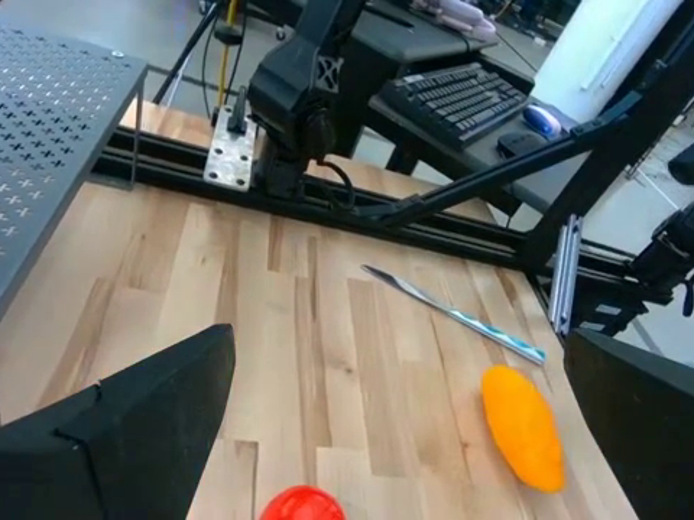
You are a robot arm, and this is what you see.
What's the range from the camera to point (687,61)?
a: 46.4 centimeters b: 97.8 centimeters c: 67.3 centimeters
a
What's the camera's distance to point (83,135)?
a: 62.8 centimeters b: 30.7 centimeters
b
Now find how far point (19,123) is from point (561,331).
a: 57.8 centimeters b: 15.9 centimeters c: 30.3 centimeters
a
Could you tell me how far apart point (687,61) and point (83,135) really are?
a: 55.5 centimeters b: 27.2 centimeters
a
